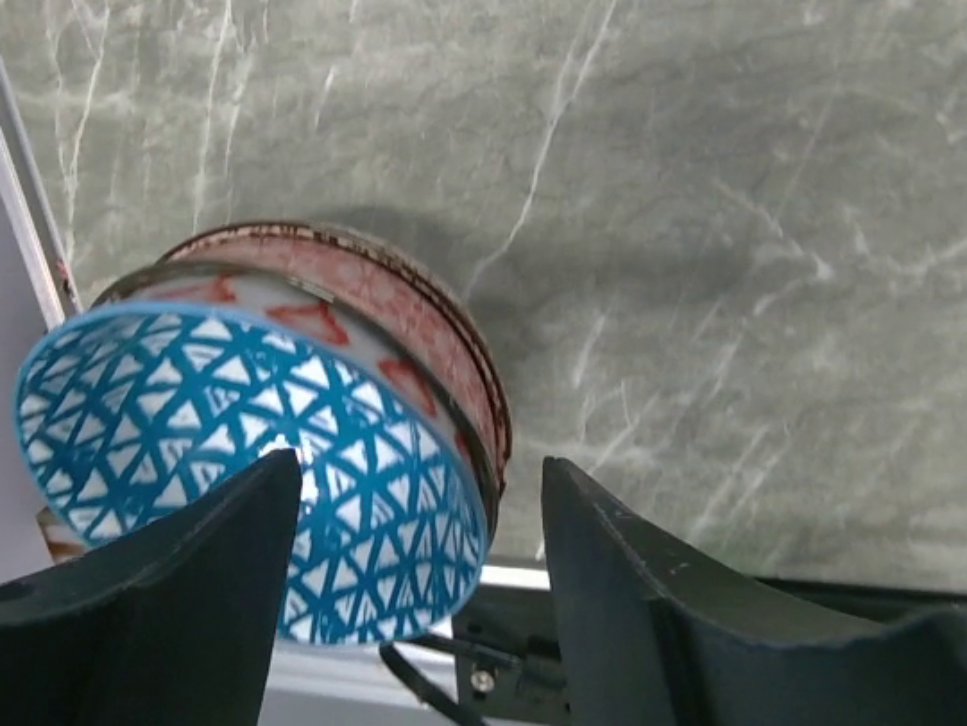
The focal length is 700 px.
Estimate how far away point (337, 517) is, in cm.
21.8
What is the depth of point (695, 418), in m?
0.237
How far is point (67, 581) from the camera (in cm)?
8.0
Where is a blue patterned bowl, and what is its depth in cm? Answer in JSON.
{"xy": [149, 398], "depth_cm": 19.6}
